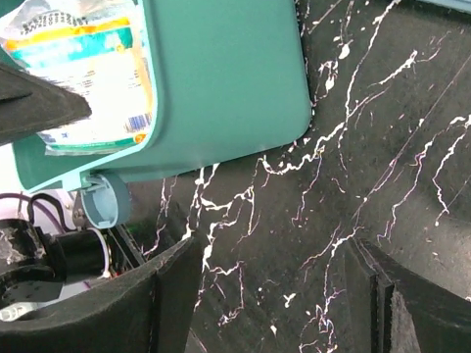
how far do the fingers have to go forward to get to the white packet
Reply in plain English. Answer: Still 15.3 centimetres.
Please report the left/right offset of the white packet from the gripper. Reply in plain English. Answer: About 12.5 centimetres left.
